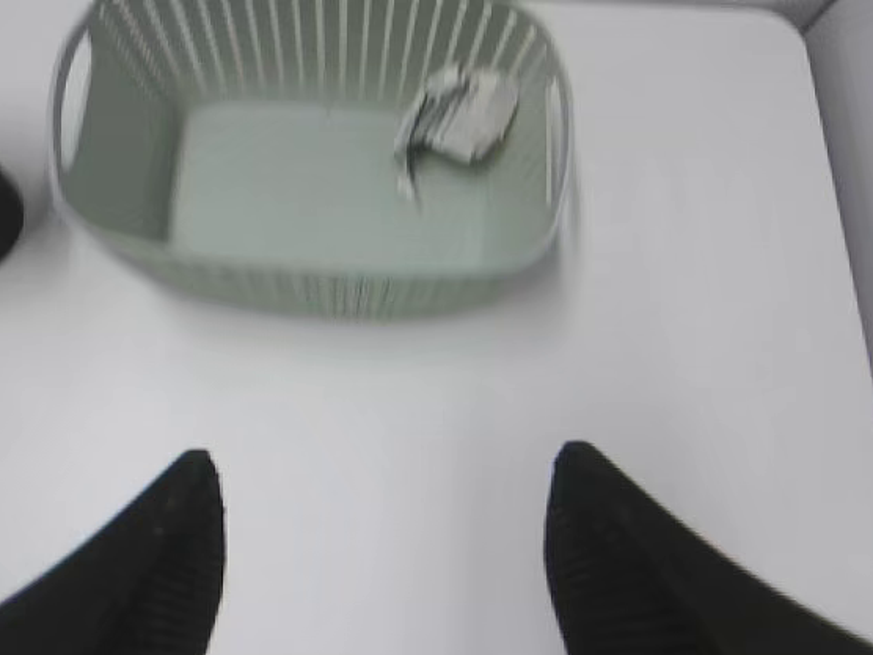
offset fingertips→the paper at (459,112), gripper frame, all three axes
a. right by 0.038 m / up by 0.024 m / forward by 0.278 m b. left by 0.038 m / down by 0.024 m / forward by 0.278 m c. right by 0.038 m / down by 0.024 m / forward by 0.278 m d. left by 0.038 m / up by 0.024 m / forward by 0.278 m
a

Quick one: lateral offset from the jaws to the basket at (308,283)?
a. right by 0.029 m b. left by 0.029 m
b

Measured only along the gripper's pointing direction, how far away from the fingertips is the basket at (308,283)?
a. 0.194 m b. 0.361 m c. 0.672 m
a

